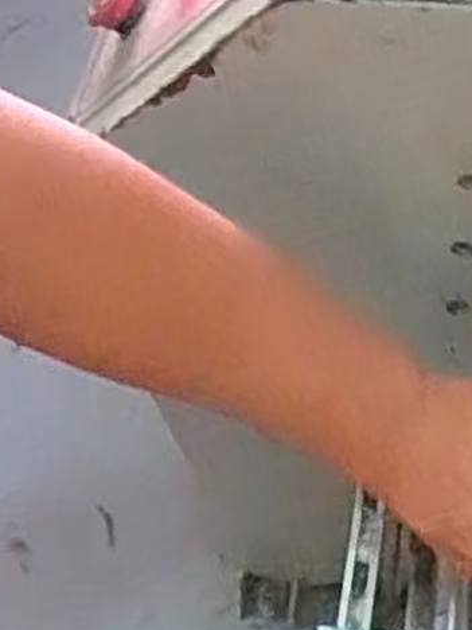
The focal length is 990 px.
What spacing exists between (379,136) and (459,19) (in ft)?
0.320

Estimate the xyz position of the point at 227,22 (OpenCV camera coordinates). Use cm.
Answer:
(-0.4, -14.6, 48.4)

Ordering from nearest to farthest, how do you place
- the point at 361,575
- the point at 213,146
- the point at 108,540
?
the point at 213,146 < the point at 361,575 < the point at 108,540

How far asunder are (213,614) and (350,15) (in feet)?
3.623

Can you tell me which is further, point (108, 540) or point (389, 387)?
point (108, 540)

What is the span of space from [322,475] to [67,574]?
39.3cm

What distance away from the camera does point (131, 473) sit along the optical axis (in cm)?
152.6

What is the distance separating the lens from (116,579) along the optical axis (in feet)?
4.801

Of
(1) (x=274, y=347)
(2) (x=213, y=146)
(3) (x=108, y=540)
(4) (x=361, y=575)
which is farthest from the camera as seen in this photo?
(3) (x=108, y=540)

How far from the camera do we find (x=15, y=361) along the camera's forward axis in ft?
5.362

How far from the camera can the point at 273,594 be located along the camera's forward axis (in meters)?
1.372

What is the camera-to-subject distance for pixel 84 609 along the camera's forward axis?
1457 mm

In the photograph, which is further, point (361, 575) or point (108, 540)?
point (108, 540)

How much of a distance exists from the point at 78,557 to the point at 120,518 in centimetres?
7.7

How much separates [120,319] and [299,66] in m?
0.165

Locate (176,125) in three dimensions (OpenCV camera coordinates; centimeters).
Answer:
(-3.1, -10.2, 53.1)

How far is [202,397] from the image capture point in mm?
422

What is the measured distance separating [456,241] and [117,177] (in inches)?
10.81

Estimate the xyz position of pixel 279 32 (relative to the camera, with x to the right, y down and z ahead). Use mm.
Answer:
(20, -130, 446)

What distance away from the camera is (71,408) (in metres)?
1.583

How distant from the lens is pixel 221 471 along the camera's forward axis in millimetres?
1478

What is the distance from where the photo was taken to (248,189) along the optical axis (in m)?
0.565

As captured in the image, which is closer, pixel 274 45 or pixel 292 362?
pixel 292 362
